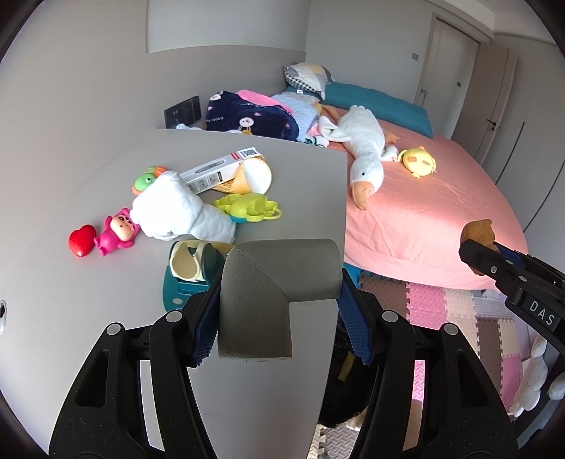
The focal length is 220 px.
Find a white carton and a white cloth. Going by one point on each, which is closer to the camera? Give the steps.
White carton: at (218, 171), depth ≈ 27.0 cm
White cloth: at (167, 211), depth ≈ 19.1 cm
Compare the depths: 19.1 < 27.0
Closer to the camera: white cloth
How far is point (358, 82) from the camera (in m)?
2.278
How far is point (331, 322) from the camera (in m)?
0.184
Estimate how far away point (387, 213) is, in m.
0.807
